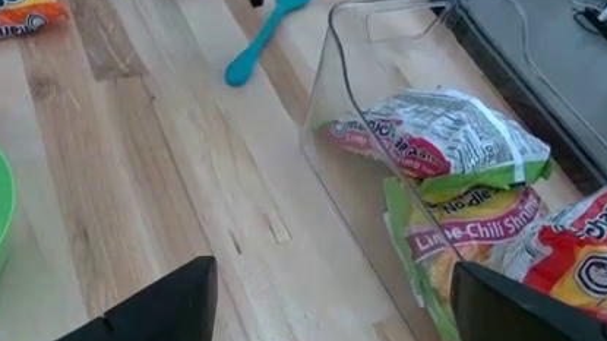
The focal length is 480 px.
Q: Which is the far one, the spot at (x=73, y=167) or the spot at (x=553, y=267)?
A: spot at (x=73, y=167)
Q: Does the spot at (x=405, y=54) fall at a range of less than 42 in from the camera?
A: Yes
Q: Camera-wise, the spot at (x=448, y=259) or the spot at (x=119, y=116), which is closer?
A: spot at (x=448, y=259)
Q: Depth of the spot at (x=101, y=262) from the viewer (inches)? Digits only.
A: 10.6
